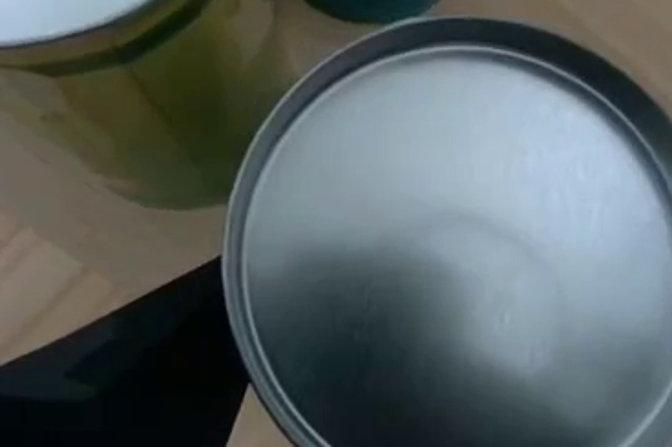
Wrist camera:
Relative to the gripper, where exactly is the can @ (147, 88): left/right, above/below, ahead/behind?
Left by 55 mm, up by 35 mm, forward by 2 mm.
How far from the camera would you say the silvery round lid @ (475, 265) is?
85 mm.
